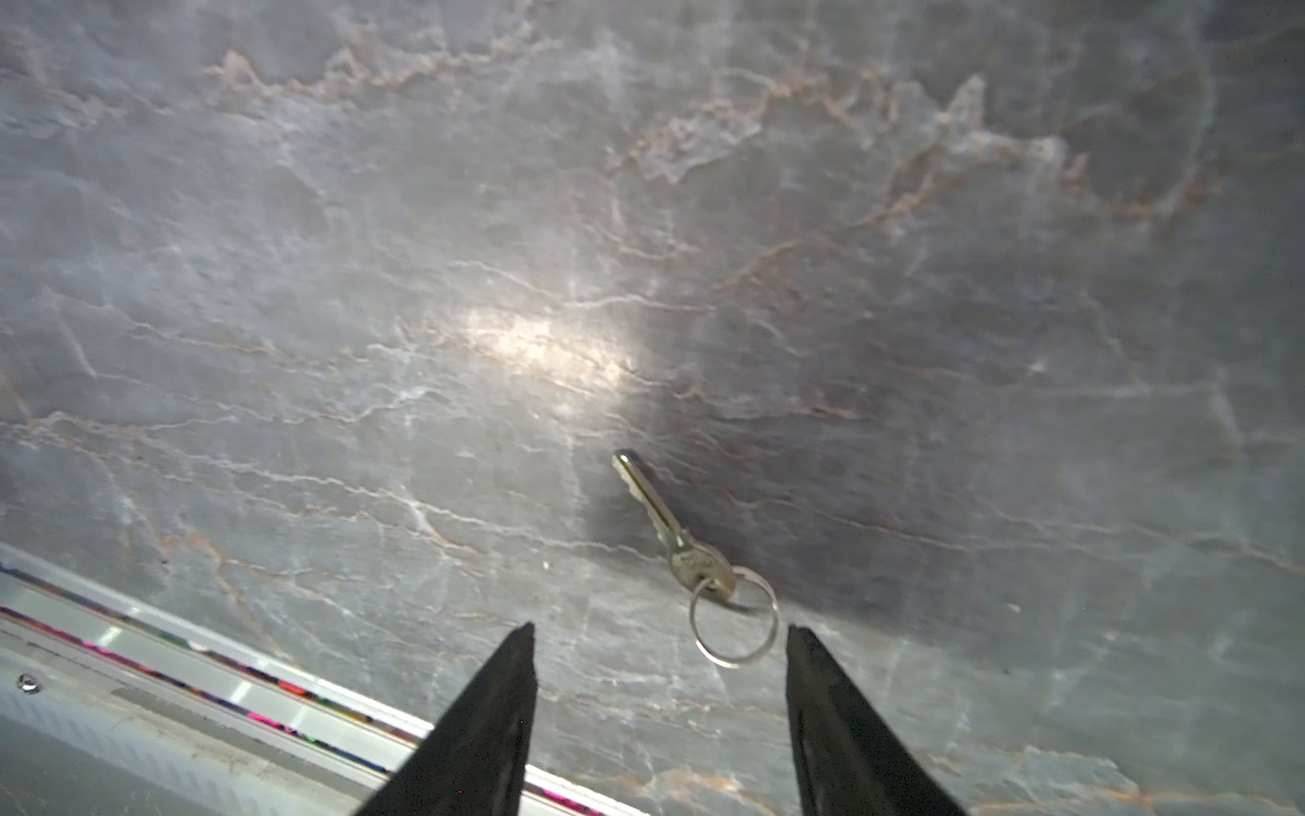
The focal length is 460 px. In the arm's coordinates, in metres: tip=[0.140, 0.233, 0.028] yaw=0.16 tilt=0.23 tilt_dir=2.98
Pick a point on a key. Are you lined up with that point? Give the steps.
Key: at (671, 538)
Where the gripper would land: (670, 582)
Offset right in the picture ≈ 0.000 m
Offset up in the picture ≈ 0.013 m
Picture right, in the arm's axes = (cos(yaw), sin(yaw)) = (cos(0.16), sin(0.16)) = (0.987, 0.159)
Picture up, in the arm's axes = (-sin(yaw), cos(yaw)) = (-0.159, 0.987)
Move = offset right × picture right + offset up × picture up = 0.000 × (0.987, 0.159) + 0.013 × (-0.159, 0.987) = (-0.002, 0.013) m
Target = tip + move = (0.140, 0.233) + (-0.002, 0.013) = (0.138, 0.246) m
Distance to move = √((-0.002)² + 0.013²) = 0.013 m
Lined up (within 0.02 m)? 0.013 < 0.02, so yes
